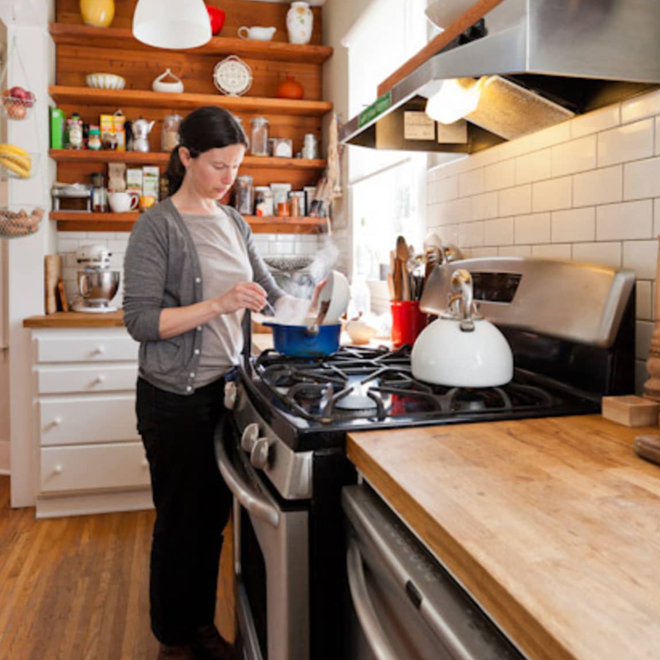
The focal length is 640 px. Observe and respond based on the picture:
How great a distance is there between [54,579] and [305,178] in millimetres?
2429

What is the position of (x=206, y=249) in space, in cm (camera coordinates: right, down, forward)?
(-32, -21, 162)

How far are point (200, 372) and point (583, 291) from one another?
35.6 inches

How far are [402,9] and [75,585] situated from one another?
2562 millimetres

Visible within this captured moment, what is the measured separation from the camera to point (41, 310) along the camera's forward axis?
10.0 feet

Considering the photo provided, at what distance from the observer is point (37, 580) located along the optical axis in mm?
2370

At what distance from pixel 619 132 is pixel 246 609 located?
1.33 m

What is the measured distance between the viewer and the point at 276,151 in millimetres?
3548

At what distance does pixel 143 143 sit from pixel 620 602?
3.30 m

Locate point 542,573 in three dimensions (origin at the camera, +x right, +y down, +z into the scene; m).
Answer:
(0.18, 0.21, 0.56)

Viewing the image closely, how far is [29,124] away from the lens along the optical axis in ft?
9.83

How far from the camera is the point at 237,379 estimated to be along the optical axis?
1.56 m

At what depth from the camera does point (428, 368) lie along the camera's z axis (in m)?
1.29

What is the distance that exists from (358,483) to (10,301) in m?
2.59

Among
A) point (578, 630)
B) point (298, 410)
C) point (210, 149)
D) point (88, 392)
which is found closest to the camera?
point (578, 630)

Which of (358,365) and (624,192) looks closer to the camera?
(624,192)

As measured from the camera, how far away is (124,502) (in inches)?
120

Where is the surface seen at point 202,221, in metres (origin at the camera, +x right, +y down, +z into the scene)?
(-0.33, -0.28, 1.63)

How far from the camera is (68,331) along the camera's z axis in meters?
2.88

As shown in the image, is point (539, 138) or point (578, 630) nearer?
point (578, 630)

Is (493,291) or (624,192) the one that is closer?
(624,192)

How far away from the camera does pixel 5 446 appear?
11.9ft

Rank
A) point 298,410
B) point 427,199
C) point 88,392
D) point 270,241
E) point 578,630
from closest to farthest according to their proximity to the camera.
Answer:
point 578,630, point 298,410, point 427,199, point 88,392, point 270,241
